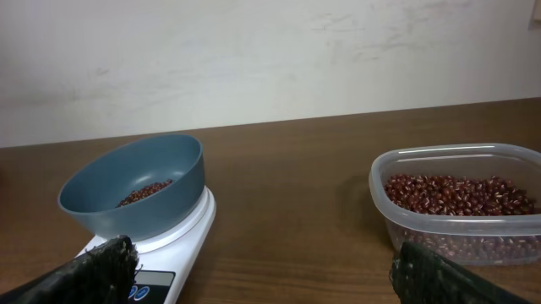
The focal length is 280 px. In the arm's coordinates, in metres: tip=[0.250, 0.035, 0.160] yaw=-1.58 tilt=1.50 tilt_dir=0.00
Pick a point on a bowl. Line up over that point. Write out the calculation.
Bowl: at (158, 159)
Where the gripper would land: below the picture
Offset right in the picture ≈ -0.187 m
Offset up in the picture ≈ 0.284 m
Picture right, in the arm's axes = (cos(yaw), sin(yaw)) = (cos(-1.58), sin(-1.58)) = (-0.009, -1.000)
Picture up, in the arm's axes = (-sin(yaw), cos(yaw)) = (1.000, -0.009)
Move = offset right · picture right + offset up · picture up = -0.187 · (-0.009, -1.000) + 0.284 · (1.000, -0.009) = (0.286, 0.184) m
New position = tip + move = (0.250, 0.035) + (0.286, 0.184) = (0.536, 0.219) m
Distance to move = √(0.286² + 0.184²) = 0.340 m
Lined up already (within 0.02 m)? 0.340 ≥ 0.02, so no
